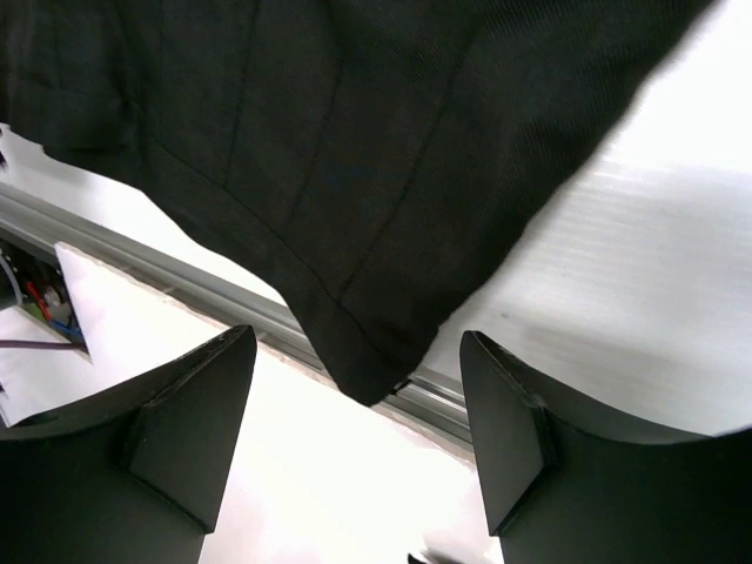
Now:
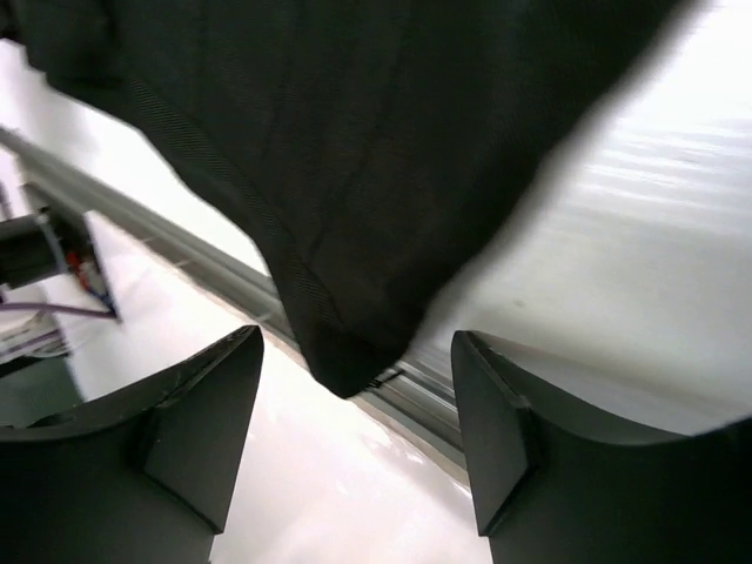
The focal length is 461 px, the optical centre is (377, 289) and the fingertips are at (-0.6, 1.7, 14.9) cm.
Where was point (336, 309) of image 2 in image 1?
[363, 334]
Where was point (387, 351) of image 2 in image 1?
[407, 364]
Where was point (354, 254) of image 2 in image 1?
[381, 291]
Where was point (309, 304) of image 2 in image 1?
[338, 333]
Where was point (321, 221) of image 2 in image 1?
[351, 266]
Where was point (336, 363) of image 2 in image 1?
[361, 378]
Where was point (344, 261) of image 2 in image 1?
[372, 297]
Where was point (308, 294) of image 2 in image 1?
[336, 324]
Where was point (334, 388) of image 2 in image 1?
[359, 398]
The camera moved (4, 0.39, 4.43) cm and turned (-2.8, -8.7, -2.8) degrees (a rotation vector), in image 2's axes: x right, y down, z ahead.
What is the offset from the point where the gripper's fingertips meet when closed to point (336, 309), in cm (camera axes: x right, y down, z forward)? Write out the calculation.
Match in image 1: (363, 334)
Lens distortion: small
Without the rotation = (363, 334) rotated by (2.8, 8.7, 2.8) degrees = (432, 313)
Shift in x = 432 - 336 = 96 px
Pixels from centre = 432 - 377 = 55 px
Depth = (focal length * move right - pixels from centre * move ahead) / shift = (461 * 4 - 55 * 4.43) / 96 = (1844 - 243.65) / 96 = 1600.35 / 96 = 16.7 cm
Right of the camera = (x - centre x) * depth / focal length = (336 - 377) * 16.7 / 461 = -1.5 cm
Down from the camera = (y - centre y) * depth / focal length = (309 - 289) * 16.7 / 461 = 0.7 cm
Offset = (right, down, depth) - fingertips = (-1.5, 0.7, 16.7) - (-0.6, 1.7, 14.9) = (-0.9, -1.0, 1.8) cm
Would the fingertips close on that exact spot? no
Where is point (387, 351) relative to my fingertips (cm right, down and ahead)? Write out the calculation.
Match in image 1: (407, 364)
Lens distortion: small
Without the rotation = (407, 364) rotated by (2.8, 8.7, 2.8) degrees = (475, 345)
Shift in x = 475 - 387 = 88 px
Pixels from centre = 475 - 377 = 98 px
Depth = (focal length * move right - pixels from centre * move ahead) / shift = (461 * 4 - 98 * 4.43) / 88 = (1844 - 434.14) / 88 = 1409.86 / 88 = 16.0 cm
Right of the camera = (x - centre x) * depth / focal length = (387 - 377) * 16.0 / 461 = 0.3 cm
Down from the camera = (y - centre y) * depth / focal length = (351 - 289) * 16.0 / 461 = 2.2 cm
Offset = (right, down, depth) - fingertips = (0.3, 2.2, 16.0) - (-0.6, 1.7, 14.9) = (0.9, 0.5, 1.1) cm
Would the fingertips close on that exact spot? maybe
